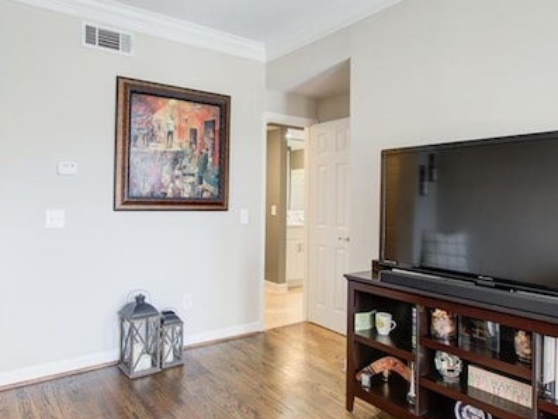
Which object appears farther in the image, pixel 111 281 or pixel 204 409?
pixel 111 281

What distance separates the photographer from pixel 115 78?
116 inches

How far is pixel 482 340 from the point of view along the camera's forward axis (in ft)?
7.22

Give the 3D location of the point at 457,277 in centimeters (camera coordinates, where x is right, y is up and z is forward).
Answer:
(90, -35, 224)

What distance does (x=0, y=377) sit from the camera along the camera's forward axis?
2519 millimetres

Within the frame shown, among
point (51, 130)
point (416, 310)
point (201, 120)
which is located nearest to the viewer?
point (416, 310)

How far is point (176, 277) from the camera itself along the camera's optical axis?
3400 millimetres

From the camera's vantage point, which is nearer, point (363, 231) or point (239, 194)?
point (363, 231)

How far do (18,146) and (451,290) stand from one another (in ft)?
9.14

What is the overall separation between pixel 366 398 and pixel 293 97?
2815 mm

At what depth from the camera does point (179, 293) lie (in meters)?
3.42

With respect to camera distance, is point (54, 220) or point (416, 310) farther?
point (54, 220)

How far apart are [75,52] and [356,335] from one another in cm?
277

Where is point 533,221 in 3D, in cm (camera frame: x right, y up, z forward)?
(112, -5, 198)

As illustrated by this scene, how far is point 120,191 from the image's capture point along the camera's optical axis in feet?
9.87

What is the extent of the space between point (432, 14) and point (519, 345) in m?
1.95

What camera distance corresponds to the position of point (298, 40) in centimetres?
351

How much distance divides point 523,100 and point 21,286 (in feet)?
10.8

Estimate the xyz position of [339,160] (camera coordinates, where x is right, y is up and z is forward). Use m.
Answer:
(0.56, 0.48, 3.99)

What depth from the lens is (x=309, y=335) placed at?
3.98m

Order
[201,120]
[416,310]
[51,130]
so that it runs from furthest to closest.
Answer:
[201,120], [51,130], [416,310]

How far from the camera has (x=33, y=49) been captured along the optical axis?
8.40 ft

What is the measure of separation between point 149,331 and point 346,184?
2.20 m
